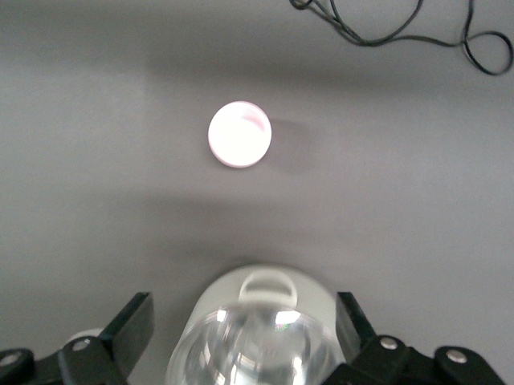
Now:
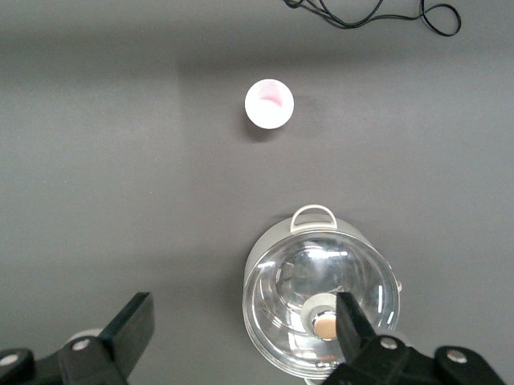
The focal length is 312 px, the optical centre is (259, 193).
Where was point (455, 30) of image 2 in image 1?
[504, 68]
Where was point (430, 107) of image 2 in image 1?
[450, 162]
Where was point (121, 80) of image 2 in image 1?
[79, 68]
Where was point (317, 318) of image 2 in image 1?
out of view
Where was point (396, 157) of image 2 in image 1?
[395, 215]
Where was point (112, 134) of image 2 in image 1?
[62, 131]
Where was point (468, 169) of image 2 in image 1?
[483, 245]
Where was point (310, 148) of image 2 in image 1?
[291, 187]
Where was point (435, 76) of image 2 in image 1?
[465, 124]
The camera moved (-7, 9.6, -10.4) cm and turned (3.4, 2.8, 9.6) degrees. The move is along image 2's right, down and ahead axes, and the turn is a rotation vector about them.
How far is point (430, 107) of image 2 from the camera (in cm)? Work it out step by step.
Match in image 1: (450, 162)
Lens distortion: small
Without the rotation = (450, 162) rotated by (-3.4, -2.8, -9.6) degrees = (423, 152)
Disparity in y = 152 - 107 = 45 px
Pixels from centre = 152 - 193 = -41 px
Depth = (focal length · move down - pixels from centre · move ahead) / disparity = (312 · 9.6 - (-41) · (-10.4)) / 45 = (2995.2 - 426.4) / 45 = 2568.8 / 45 = 57.1 cm
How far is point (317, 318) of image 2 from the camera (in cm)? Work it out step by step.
Match in image 1: out of view, so can't triangulate
Estimated depth ≈ 41.8 cm
